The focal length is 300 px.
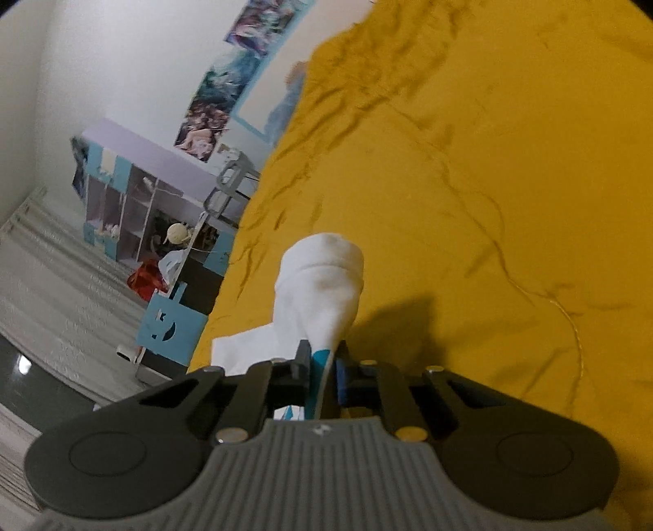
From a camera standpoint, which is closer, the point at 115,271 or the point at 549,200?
the point at 549,200

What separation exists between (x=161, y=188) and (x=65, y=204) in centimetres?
152.7

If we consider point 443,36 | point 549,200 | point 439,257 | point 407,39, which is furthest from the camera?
point 407,39

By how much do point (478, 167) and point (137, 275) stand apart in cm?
277.1

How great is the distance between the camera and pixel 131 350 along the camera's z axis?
2.21 m

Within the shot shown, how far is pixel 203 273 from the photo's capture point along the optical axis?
2.14 meters

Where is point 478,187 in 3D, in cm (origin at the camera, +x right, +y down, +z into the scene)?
(12.1, -6.9, 20.8)

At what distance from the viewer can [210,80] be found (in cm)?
147.5

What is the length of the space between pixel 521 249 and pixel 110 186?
252.4 cm

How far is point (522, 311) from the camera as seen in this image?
134 millimetres

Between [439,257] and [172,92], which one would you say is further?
[172,92]

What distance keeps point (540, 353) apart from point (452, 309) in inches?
2.78

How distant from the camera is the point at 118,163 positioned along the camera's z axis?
1.66 m

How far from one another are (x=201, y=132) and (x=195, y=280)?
42.41 inches

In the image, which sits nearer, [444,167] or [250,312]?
[444,167]

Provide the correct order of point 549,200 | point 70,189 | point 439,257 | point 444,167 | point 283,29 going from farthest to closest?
point 70,189
point 283,29
point 444,167
point 439,257
point 549,200

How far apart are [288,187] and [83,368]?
7.827ft

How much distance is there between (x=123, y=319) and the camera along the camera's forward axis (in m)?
2.32

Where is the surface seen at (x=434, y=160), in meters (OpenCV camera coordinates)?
(0.115, -0.119, 0.285)

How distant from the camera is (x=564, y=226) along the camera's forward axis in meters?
0.13

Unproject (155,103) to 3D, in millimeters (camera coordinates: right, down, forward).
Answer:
(-1137, -1165, 1597)

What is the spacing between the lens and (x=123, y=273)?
8.175ft

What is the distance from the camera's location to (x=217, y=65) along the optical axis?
140.1 centimetres
